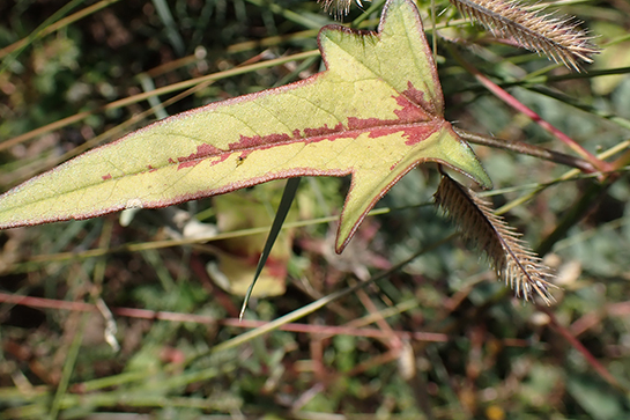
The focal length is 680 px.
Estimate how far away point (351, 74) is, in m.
0.086
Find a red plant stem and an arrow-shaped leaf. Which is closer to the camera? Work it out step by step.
Red plant stem: at (534, 116), depth ~ 10.6 cm
Arrow-shaped leaf: at (266, 138), depth ~ 8.2 cm
Compare the depths: 8.2 < 10.6
Closer to the camera: arrow-shaped leaf
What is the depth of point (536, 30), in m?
0.082
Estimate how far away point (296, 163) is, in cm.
8.1
